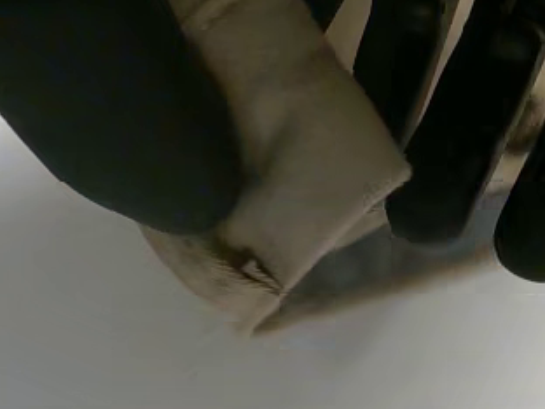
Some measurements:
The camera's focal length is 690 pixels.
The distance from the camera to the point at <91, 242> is 14 in.
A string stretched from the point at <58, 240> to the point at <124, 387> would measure 3 in.
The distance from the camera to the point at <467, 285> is 14 in.
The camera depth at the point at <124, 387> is 14 in.
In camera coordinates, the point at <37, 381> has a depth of 13 in.
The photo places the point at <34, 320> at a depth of 14 in.
